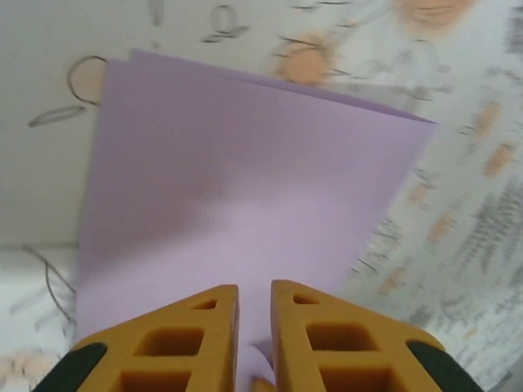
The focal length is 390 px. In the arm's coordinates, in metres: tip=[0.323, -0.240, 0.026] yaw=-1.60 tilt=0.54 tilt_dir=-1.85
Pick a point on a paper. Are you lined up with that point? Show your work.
Paper: pixel (230, 177)
Spot straight below the gripper: (214, 244)
Error right in the picture ≈ 0.005 m
Error up in the picture ≈ 0.021 m
Picture right, in the arm's axes = (cos(yaw), sin(yaw)) = (cos(-1.60), sin(-1.60)) = (-0.029, -1.000)
Picture up, in the arm's axes = (-sin(yaw), cos(yaw)) = (1.000, -0.029)
Move = error right · picture right + error up · picture up = 0.005 · (-0.029, -1.000) + 0.021 · (1.000, -0.029) = (0.021, -0.006) m
New position = tip + move = (0.323, -0.240) + (0.021, -0.006) = (0.344, -0.246) m
Length of the move = √(0.021² + (-0.006)²) = 0.022 m
Lined up (within 0.02 m)? 0.022 ≥ 0.02, so no
